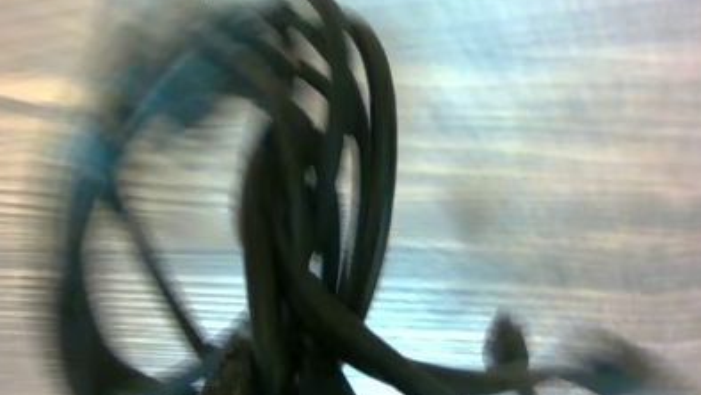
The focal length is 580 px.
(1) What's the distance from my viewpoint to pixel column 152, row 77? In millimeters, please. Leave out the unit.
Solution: 209
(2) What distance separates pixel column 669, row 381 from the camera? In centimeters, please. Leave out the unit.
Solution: 24.1
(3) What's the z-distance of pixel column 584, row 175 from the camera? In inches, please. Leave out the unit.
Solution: 8.7
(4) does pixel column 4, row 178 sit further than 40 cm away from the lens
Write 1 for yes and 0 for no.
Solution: 0
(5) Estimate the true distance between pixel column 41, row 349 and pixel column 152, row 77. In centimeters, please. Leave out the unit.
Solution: 12.7
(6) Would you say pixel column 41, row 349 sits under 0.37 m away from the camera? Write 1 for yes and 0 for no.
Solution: 1
